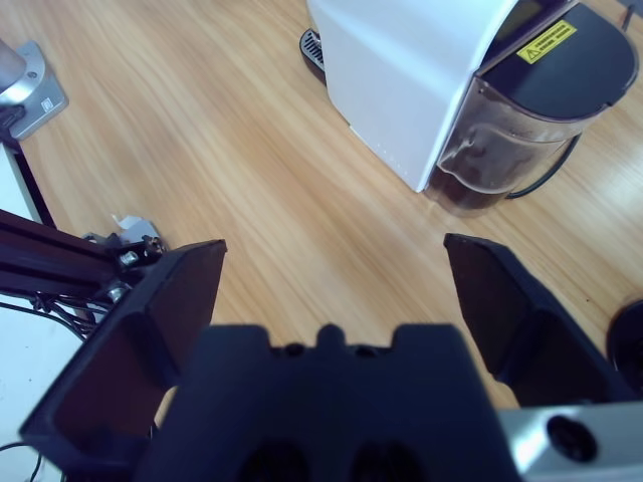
Find the distance between the point at <621, 235> and the camera. (in inches) -> Its depth is about 12.5 inches.
How far off is the point at <72, 338> from the point at <342, 155>? (in inches) -> They're about 15.6 inches apart.
Is the distance from the camera to the point at <342, 155> greater than the distance to the point at <123, 69>? -> No.
